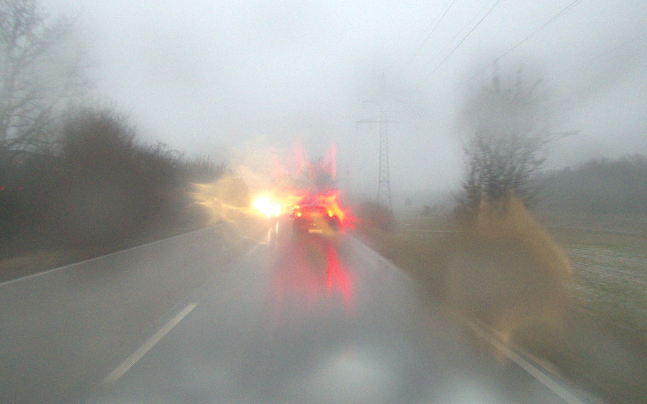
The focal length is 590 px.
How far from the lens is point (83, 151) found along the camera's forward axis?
2977 cm

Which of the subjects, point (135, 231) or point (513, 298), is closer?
point (513, 298)

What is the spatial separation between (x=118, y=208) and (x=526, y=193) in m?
24.9

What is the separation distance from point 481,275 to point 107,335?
716 cm

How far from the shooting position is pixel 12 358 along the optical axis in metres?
5.74

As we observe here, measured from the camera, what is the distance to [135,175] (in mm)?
38300

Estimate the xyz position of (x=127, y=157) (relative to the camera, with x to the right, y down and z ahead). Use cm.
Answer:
(-1223, -263, 3670)

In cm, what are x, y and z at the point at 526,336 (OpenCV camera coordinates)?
(240, 152, 702)

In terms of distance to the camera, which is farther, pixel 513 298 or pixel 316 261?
pixel 316 261

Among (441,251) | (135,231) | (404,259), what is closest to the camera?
(404,259)

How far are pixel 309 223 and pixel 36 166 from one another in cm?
1166

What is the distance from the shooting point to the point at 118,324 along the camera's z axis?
7.31m

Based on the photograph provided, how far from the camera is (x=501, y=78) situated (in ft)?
64.5

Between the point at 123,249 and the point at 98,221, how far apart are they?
10.7m

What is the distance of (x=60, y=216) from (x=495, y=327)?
70.6ft

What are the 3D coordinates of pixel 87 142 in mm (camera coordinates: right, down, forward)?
(-12237, -2949, 30457)

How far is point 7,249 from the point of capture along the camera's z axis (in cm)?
2081

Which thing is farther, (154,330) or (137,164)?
(137,164)

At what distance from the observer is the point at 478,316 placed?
801cm

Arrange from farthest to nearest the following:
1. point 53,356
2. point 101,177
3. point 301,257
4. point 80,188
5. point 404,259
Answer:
point 101,177
point 80,188
point 301,257
point 404,259
point 53,356

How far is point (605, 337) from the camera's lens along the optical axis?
21.5 feet

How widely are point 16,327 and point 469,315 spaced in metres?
5.84

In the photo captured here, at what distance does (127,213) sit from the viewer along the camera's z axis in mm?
37288
